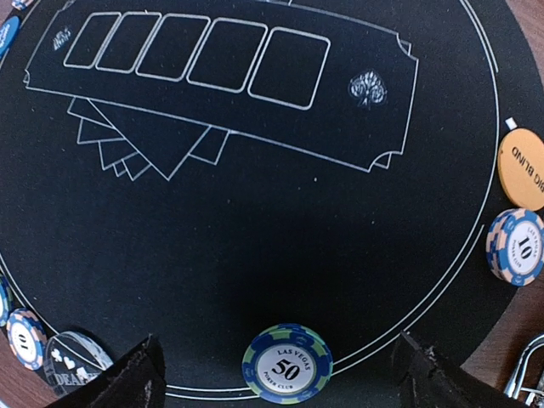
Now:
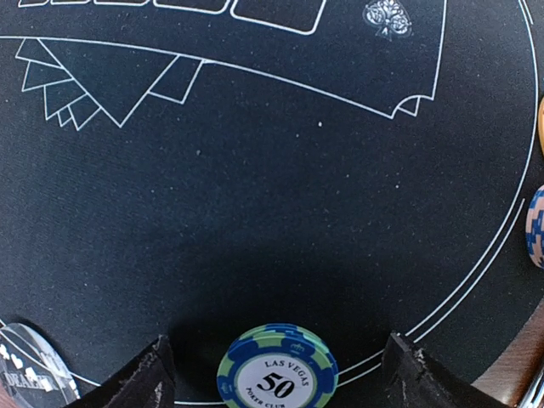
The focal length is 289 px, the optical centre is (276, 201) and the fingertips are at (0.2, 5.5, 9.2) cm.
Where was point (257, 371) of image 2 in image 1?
[272, 358]
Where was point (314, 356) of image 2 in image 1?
[313, 346]
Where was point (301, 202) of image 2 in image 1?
[302, 236]
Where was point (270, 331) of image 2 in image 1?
[282, 328]
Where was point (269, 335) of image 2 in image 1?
[280, 330]
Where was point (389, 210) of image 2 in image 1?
[367, 240]
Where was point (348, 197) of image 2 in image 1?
[337, 232]
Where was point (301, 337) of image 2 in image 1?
[304, 332]
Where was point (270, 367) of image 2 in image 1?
[281, 355]
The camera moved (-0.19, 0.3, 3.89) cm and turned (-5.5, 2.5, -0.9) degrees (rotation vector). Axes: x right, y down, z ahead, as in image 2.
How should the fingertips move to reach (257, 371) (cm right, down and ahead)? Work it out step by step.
Match in image 1: (272, 358)
Lens distortion: noticeable, but triangulation still works here
With the camera's turn undone = (272, 358) rotated by (5.5, -2.5, 0.9) degrees = (258, 324)
Shift in y = 324 - 371 = -47 px
Pixels from centre = 324 - 201 = 123 px
Depth = (focal length * move down - pixels from centre * move ahead) / shift = (289 * 0.3 - 123 * 3.89) / (-47) = (86.7 - 478.47) / (-47) = -391.77 / (-47) = 8.3 cm
Right of the camera ~ -0.6 cm
Down from the camera ~ 5.5 cm
From the fingertips = (right, down, depth) - fingertips = (-0.6, 5.5, 8.3) - (0.2, 5.5, 9.2) = (-0.8, 0.0, -0.9) cm
If I closed now, would that point be between the fingertips? yes
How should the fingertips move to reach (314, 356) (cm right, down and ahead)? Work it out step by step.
Match in image 1: (313, 346)
Lens distortion: noticeable, but triangulation still works here
With the camera's turn undone = (313, 346) rotated by (5.5, -2.5, 0.9) degrees = (297, 313)
Shift in y = 313 - 356 = -43 px
Pixels from centre = 313 - 201 = 112 px
Depth = (focal length * move down - pixels from centre * move ahead) / shift = (289 * 0.3 - 112 * 3.89) / (-43) = (86.7 - 435.68) / (-43) = -348.98 / (-43) = 8.1 cm
Right of the camera ~ 1.2 cm
Down from the camera ~ 4.9 cm
From the fingertips = (right, down, depth) - fingertips = (1.2, 4.9, 8.1) - (0.2, 5.5, 9.2) = (1.0, -0.6, -1.1) cm
If I closed now, would that point be between the fingertips? yes
